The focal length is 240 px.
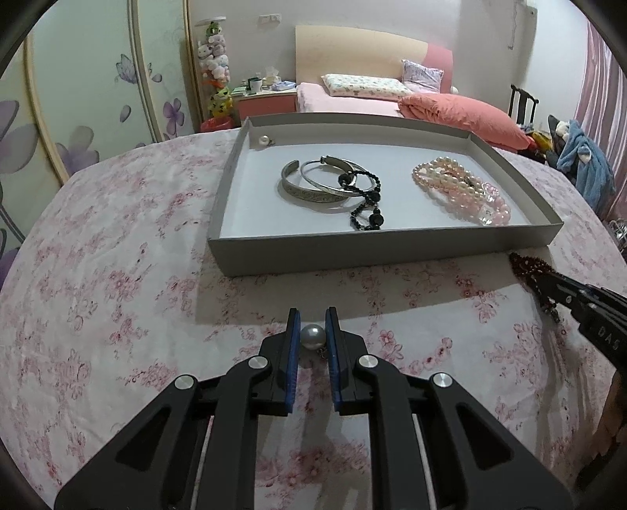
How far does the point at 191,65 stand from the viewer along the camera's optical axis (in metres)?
1.332

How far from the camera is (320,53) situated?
1.464 metres

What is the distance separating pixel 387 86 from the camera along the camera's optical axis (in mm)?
1421

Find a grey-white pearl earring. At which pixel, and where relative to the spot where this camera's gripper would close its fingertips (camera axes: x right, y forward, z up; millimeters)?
[311, 336], offset (0, -16, -5)

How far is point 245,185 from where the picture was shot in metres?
0.209

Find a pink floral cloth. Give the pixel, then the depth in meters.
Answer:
[118, 275], 0.144 meters

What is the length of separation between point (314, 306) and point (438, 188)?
6.70 inches

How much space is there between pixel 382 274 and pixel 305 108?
147.9 centimetres

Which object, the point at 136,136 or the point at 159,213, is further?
the point at 136,136

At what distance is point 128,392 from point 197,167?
0.760 feet

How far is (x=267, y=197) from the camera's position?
0.198m

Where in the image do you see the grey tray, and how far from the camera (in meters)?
(372, 251), 0.139 meters

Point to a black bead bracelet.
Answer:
[366, 204]

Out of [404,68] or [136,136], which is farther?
[404,68]

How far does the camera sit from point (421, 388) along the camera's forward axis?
0.067m

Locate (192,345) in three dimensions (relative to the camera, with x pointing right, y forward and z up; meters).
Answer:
(-0.068, 0.117, -0.051)

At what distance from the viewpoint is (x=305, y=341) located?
11.5 cm

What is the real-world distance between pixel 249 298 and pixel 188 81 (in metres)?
2.150

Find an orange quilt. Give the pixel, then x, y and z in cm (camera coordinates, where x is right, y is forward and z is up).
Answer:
[462, 114], at (74.1, 87.8, 69.7)

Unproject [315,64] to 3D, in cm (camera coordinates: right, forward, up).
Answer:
(2.5, 154.3, 156.5)

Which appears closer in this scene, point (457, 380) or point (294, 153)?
point (457, 380)

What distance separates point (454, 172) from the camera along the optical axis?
21.7 cm
